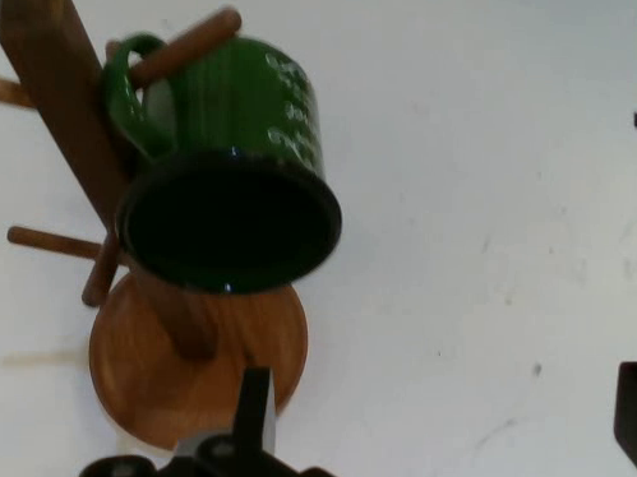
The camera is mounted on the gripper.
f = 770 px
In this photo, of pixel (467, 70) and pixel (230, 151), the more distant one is pixel (467, 70).
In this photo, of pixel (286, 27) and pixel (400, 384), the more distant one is pixel (286, 27).
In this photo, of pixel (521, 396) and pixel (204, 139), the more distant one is pixel (521, 396).
